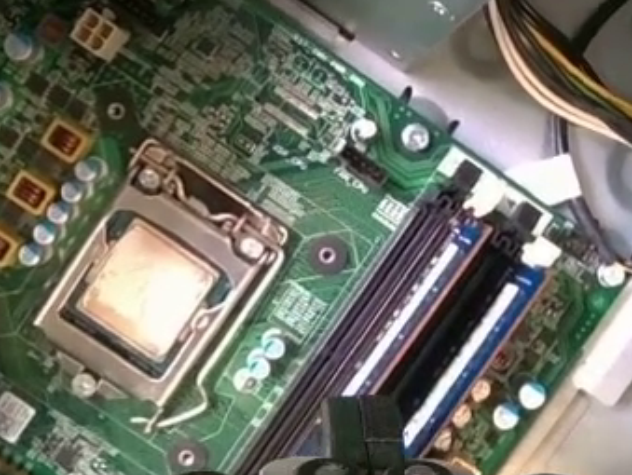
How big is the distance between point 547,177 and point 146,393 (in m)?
0.14

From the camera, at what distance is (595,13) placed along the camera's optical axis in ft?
0.73

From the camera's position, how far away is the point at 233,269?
0.21m

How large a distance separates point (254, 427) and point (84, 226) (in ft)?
0.26

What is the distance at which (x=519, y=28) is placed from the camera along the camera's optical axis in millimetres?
206

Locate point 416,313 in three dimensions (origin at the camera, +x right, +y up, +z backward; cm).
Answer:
(2.7, -2.1, -20.2)

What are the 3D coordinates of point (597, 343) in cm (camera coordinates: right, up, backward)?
(8.9, -3.4, -23.4)

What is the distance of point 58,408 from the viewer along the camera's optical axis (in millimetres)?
221

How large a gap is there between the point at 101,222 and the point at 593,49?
0.16 m

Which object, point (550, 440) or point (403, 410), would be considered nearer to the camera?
point (403, 410)

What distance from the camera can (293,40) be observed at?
8.38 inches

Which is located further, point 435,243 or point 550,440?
point 550,440

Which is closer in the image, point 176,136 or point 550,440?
point 176,136

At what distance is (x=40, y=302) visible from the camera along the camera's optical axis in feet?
0.70

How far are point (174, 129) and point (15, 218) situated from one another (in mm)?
54

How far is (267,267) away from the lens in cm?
21.6

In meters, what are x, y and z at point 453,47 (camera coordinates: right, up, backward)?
(0.042, 0.058, -0.224)

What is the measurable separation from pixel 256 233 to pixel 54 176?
0.201ft

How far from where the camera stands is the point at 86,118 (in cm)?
21.2

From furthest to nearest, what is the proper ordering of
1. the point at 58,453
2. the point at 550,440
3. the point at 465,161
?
1. the point at 550,440
2. the point at 58,453
3. the point at 465,161

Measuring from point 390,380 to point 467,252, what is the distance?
0.133ft

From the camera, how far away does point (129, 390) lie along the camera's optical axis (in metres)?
0.22

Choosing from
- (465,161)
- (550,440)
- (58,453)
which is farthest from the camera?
(550,440)
